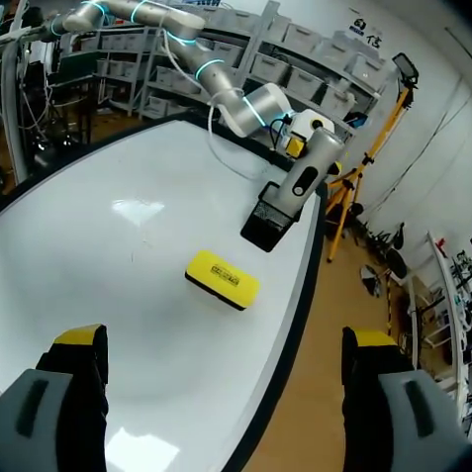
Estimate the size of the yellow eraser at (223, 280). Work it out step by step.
Actual span ≈ 10.9 cm
Edges: (192, 261), (254, 299)
Span in pixels = √((254 - 192)² + (299 - 261)²) = 73 px
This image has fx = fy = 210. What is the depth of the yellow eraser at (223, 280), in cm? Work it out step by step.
Distance from the camera = focal length · actual span / span in pixels = 210 · 10.9 / 73 = 31.4 cm
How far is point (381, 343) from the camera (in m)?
0.06
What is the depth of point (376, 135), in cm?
153.3
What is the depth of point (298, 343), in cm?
30.1
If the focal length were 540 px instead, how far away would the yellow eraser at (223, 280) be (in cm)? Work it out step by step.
Distance from the camera = focal length · actual span / span in pixels = 540 · 10.9 / 73 = 80.6 cm
